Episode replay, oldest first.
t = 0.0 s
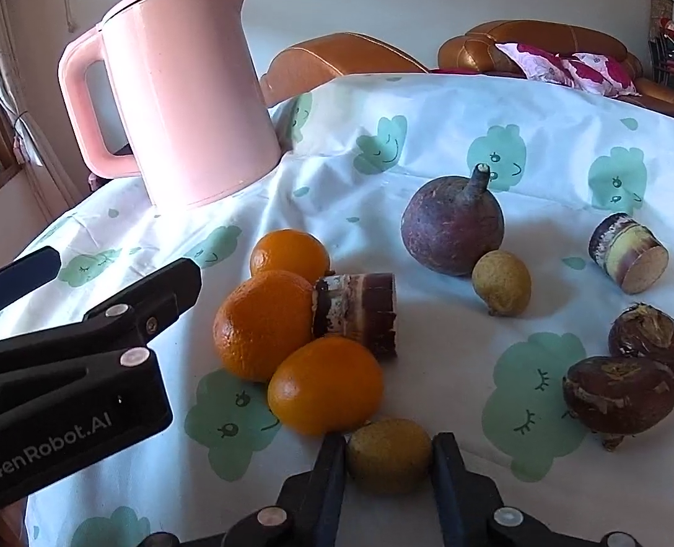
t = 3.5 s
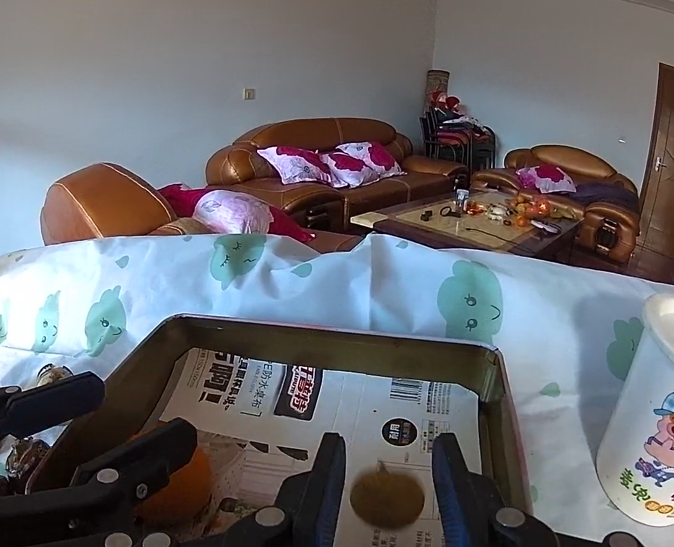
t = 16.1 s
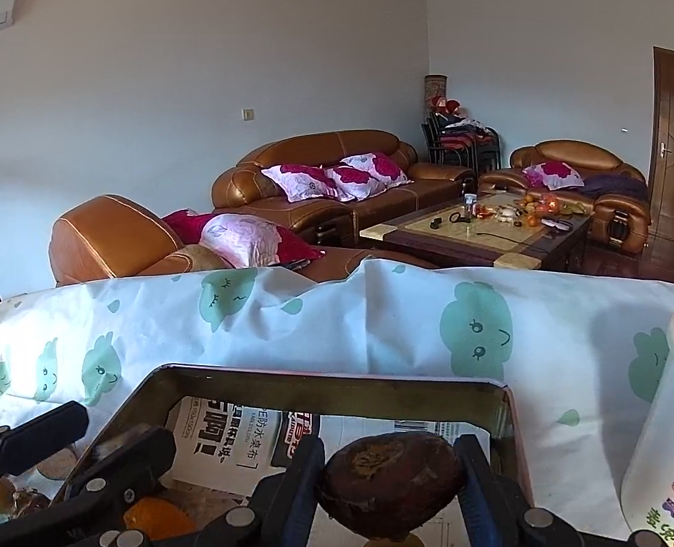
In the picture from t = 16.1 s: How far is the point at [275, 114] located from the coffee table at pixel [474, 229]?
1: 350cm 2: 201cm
2
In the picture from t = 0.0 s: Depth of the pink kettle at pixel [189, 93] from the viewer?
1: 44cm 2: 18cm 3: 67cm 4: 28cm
4
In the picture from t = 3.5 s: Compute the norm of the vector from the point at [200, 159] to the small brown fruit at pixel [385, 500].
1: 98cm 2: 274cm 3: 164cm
2
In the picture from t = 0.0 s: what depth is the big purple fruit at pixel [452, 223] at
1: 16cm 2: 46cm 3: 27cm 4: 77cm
1
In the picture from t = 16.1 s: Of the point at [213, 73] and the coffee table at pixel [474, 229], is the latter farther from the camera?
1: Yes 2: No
2
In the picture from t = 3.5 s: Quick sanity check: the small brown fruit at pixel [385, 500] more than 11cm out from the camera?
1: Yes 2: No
1
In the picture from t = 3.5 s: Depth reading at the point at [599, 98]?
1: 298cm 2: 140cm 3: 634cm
1
